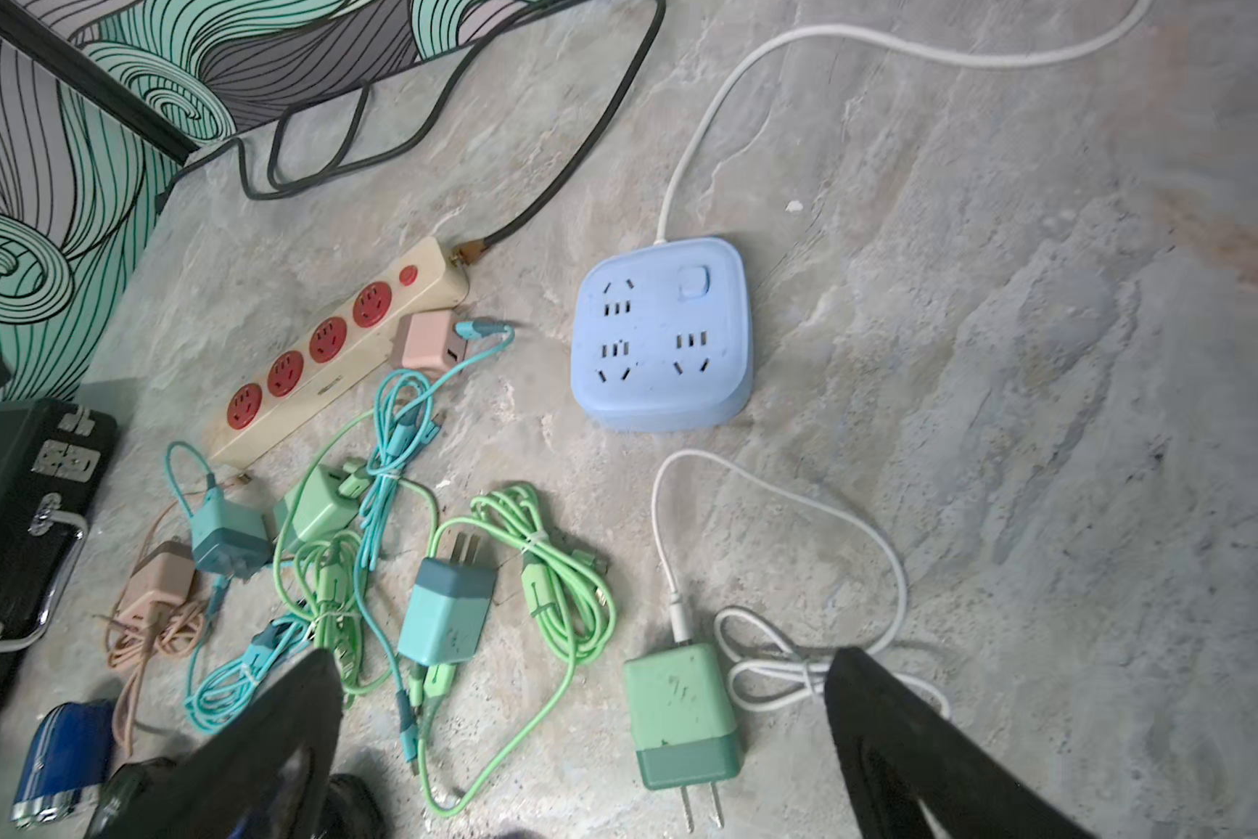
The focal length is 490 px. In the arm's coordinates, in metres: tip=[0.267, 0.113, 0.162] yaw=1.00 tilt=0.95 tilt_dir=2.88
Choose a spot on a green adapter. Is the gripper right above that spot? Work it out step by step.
Green adapter: at (683, 713)
Spot straight below the gripper: (700, 654)
Offset right in the image ~ -0.008 m
Offset up in the image ~ -0.022 m
Image right, in the arm's axes = (cos(yaw), sin(yaw)) = (cos(1.00), sin(1.00)) = (0.540, 0.841)
Image up, in the arm's axes = (-sin(yaw), cos(yaw)) = (-0.841, 0.540)
Move = offset right * image right + offset up * image up = -0.008 * (0.540, 0.841) + (-0.022) * (-0.841, 0.540) = (0.014, -0.019) m
Target = tip + move = (0.267, 0.113) + (0.014, -0.019) = (0.281, 0.094) m
Length of the move = sqrt(0.014**2 + (-0.019)**2) = 0.024 m
Lined up (within 0.02 m)? 0.024 >= 0.02, so no
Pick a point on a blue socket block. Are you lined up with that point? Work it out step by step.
Blue socket block: at (664, 329)
Spot straight below the gripper: (700, 654)
Offset right in the image ~ -0.002 m
Offset up in the image ~ 0.148 m
Image right, in the arm's axes = (cos(yaw), sin(yaw)) = (cos(1.00), sin(1.00)) = (0.540, 0.841)
Image up, in the arm's axes = (-sin(yaw), cos(yaw)) = (-0.841, 0.540)
Move = offset right * image right + offset up * image up = -0.002 * (0.540, 0.841) + 0.148 * (-0.841, 0.540) = (-0.126, 0.078) m
Target = tip + move = (0.267, 0.113) + (-0.126, 0.078) = (0.141, 0.191) m
Length of the move = sqrt((-0.126)**2 + 0.078**2) = 0.148 m
Lined up (within 0.02 m)? 0.148 >= 0.02, so no
